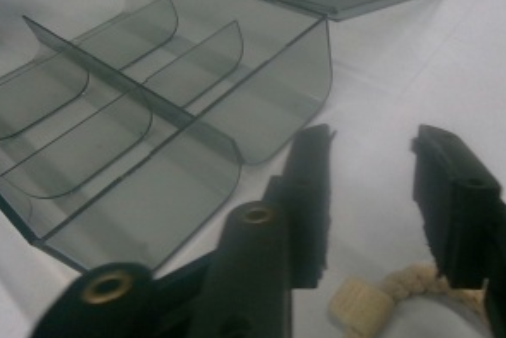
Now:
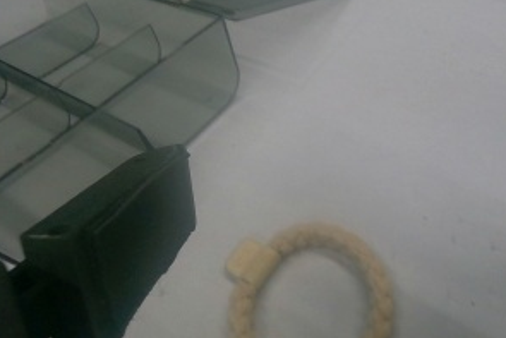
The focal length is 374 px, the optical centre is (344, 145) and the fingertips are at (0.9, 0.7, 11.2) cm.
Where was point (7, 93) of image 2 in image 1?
[88, 86]
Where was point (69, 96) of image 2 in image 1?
[160, 98]
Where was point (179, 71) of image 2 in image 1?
[275, 76]
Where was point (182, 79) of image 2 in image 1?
[276, 85]
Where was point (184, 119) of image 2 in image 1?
[274, 128]
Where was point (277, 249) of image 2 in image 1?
[390, 294]
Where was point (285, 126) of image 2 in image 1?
[384, 142]
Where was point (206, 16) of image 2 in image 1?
[307, 15]
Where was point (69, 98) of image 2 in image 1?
[160, 100]
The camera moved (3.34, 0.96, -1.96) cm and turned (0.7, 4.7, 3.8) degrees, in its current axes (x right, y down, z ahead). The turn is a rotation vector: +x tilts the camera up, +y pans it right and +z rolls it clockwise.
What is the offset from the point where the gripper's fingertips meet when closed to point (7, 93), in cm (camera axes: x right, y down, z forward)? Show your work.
In image 1: (88, 86)
Lens distortion: small
With the camera's turn undone = (88, 86) rotated by (-0.7, -4.7, -3.8) degrees = (37, 106)
Disparity in x = 37 - 7 = 30 px
Pixels from centre = 37 - 344 = -307 px
Depth = (focal length · move right - pixels from centre · move ahead) / disparity = (374 · 3.34 - (-307) · (-1.96)) / 30 = (1249.16 - 601.72) / 30 = 647.44 / 30 = 21.6 cm
Right of the camera = (x - centre x) · depth / focal length = (7 - 344) · 21.6 / 374 = -19.5 cm
Down from the camera = (y - centre y) · depth / focal length = (93 - 145) · 21.6 / 374 = -3.0 cm
Offset = (right, down, depth) - fingertips = (-19.5, -3.0, 21.6) - (0.9, 0.7, 11.2) = (-20.4, -3.7, 10.4) cm
Between the fingers? no
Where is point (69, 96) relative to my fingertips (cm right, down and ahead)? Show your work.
In image 1: (160, 98)
Lens distortion: small
With the camera's turn undone = (160, 98) rotated by (-0.7, -4.7, -3.8) degrees = (118, 114)
Disparity in x = 118 - 69 = 49 px
Pixels from centre = 118 - 344 = -226 px
Depth = (focal length · move right - pixels from centre · move ahead) / disparity = (374 · 3.34 - (-226) · (-1.96)) / 49 = (1249.16 - 442.96) / 49 = 806.2 / 49 = 16.5 cm
Right of the camera = (x - centre x) · depth / focal length = (69 - 344) · 16.5 / 374 = -12.1 cm
Down from the camera = (y - centre y) · depth / focal length = (96 - 145) · 16.5 / 374 = -2.2 cm
Offset = (right, down, depth) - fingertips = (-12.1, -2.2, 16.5) - (0.9, 0.7, 11.2) = (-13.0, -2.9, 5.3) cm
Between the fingers? no
